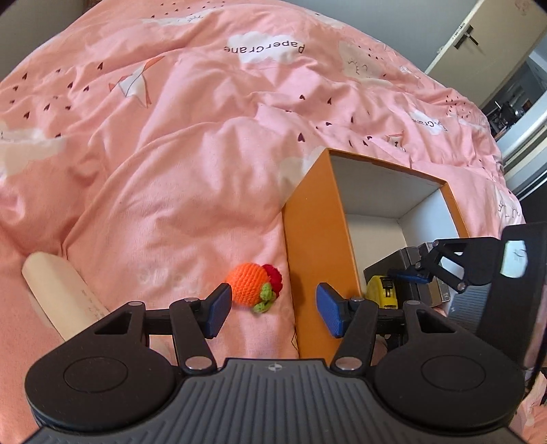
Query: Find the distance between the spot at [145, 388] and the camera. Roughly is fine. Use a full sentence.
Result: Relative to the camera, the spot at [145, 388] sits at a depth of 5 cm.
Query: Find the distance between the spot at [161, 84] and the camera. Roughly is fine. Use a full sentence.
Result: Relative to the camera, the spot at [161, 84] sits at a depth of 33 cm.
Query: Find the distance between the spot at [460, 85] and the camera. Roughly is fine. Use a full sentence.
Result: Relative to the camera, the spot at [460, 85] sits at a depth of 145 cm.
